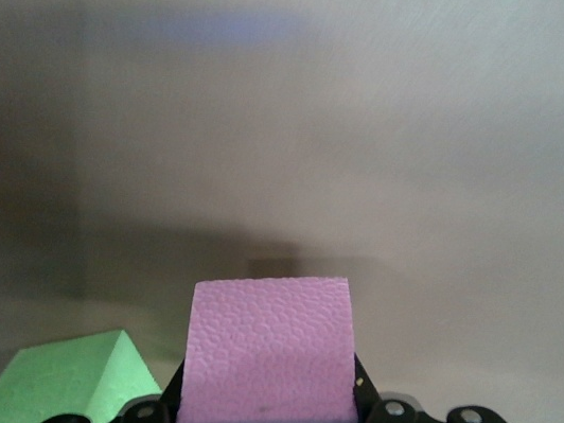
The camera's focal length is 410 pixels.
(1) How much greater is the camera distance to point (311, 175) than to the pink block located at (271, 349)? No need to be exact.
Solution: 5 cm
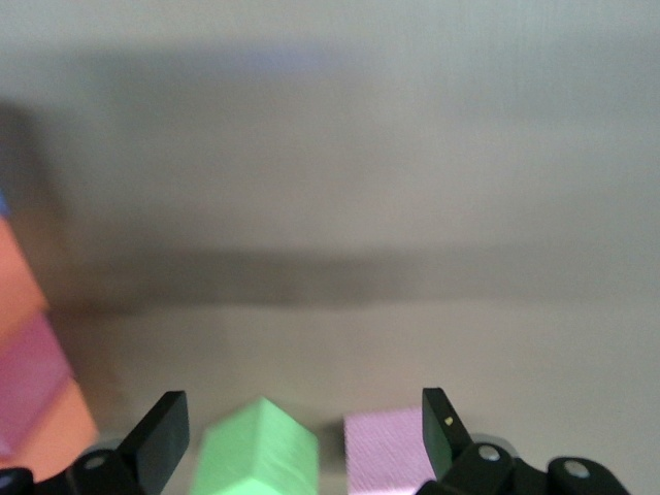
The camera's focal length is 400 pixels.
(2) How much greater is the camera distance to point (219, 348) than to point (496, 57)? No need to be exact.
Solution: 8 cm
